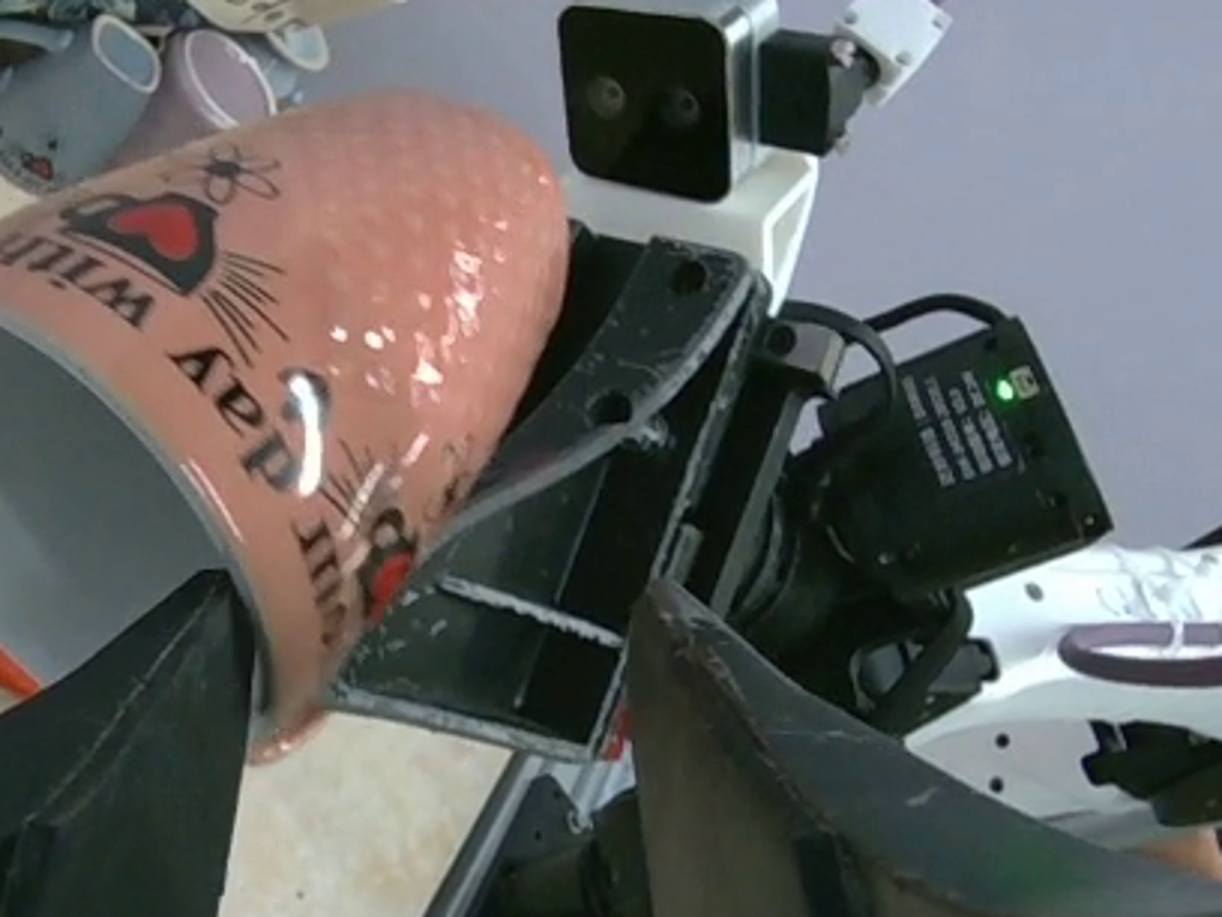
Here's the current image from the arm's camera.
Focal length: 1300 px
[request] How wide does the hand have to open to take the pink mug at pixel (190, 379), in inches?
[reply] 2.5
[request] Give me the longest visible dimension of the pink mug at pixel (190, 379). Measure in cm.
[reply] 9.2
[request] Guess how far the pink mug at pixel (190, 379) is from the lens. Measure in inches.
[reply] 5.3
